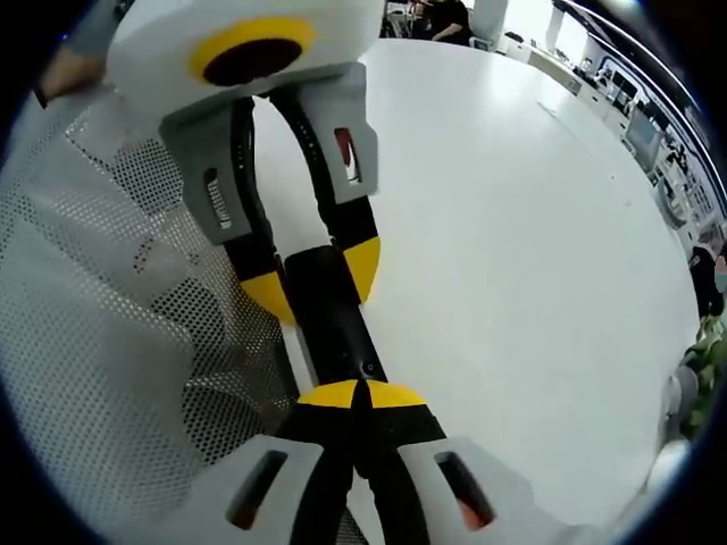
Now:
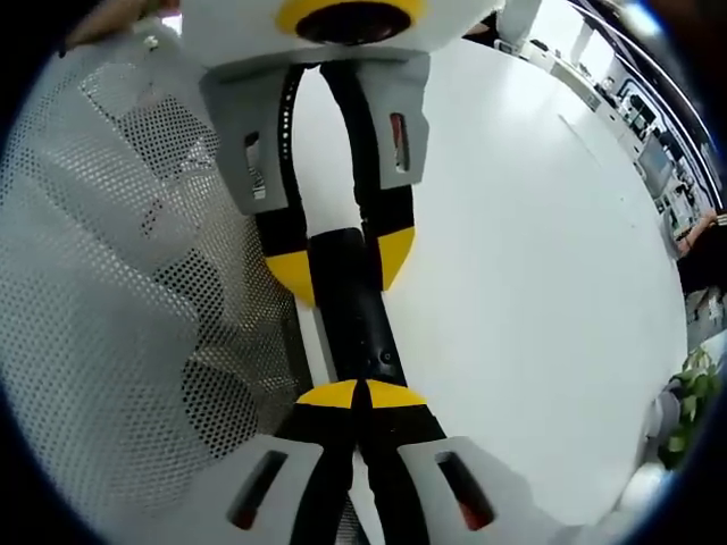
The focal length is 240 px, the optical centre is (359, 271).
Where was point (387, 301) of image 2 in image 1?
[366, 313]
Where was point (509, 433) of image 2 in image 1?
[512, 433]
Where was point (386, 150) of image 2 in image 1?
[336, 165]
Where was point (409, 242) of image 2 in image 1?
[377, 252]
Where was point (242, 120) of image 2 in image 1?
[198, 161]
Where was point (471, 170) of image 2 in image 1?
[445, 172]
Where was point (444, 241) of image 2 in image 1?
[421, 246]
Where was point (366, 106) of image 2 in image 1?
[308, 128]
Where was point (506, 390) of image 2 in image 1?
[502, 389]
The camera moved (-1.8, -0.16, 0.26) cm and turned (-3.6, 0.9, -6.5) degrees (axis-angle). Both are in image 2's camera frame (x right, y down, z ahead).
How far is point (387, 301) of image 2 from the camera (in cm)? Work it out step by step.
Match in image 1: (366, 313)
Lens distortion: small
Without the rotation = (366, 313) rotated by (3.6, -0.9, 6.5) degrees = (358, 298)
Shift in x = 358 − 387 = -29 px
Pixels from centre = 358 − 359 = -1 px
Depth = (focal length × move right − pixels from centre × move ahead) ÷ shift = (240 × (-1.8) − (-1) × 0.26) ÷ (-29) = (-432 − (-0.26)) ÷ (-29) = -431.74 ÷ (-29) = 14.9 cm
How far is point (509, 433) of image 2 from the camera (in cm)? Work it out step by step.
Match in image 1: (512, 433)
Lens distortion: too large to triangulate
Estimated depth ≈ 12.2 cm
